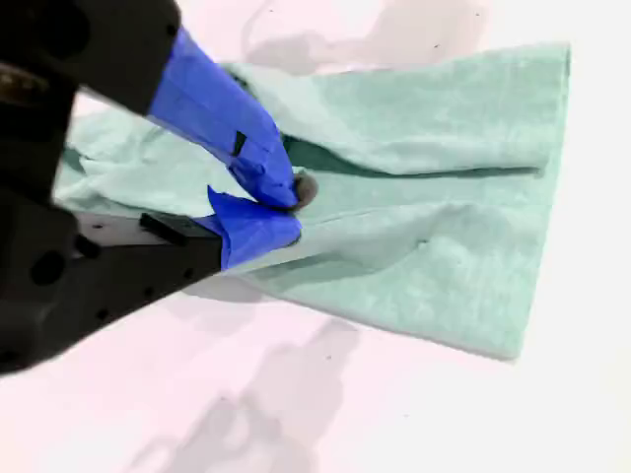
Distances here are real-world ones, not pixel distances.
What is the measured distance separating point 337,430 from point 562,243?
0.125 metres

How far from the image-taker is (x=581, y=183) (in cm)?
18.2

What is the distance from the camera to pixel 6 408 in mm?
244

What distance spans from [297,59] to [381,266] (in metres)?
0.169

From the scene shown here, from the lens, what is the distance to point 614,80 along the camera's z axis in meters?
0.195

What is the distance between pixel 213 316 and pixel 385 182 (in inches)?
4.54

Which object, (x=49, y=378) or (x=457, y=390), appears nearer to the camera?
(x=457, y=390)

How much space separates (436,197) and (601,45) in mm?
113

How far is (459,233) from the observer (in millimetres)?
179

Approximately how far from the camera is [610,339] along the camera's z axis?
15.9 centimetres

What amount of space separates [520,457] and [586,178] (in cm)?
12.3

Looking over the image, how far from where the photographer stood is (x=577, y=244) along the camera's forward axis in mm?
173

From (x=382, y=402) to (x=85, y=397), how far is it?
6.29 inches

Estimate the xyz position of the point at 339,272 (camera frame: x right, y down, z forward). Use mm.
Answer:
(1, 23, 194)

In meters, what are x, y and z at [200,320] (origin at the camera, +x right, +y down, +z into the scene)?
(-0.071, 0.053, 0.221)

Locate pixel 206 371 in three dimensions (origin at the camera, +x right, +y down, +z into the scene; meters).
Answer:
(-0.064, 0.077, 0.209)

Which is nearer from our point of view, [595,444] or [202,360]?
[595,444]

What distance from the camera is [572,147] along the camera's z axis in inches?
7.45

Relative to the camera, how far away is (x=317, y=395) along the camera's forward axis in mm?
187

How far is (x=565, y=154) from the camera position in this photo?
0.189 metres
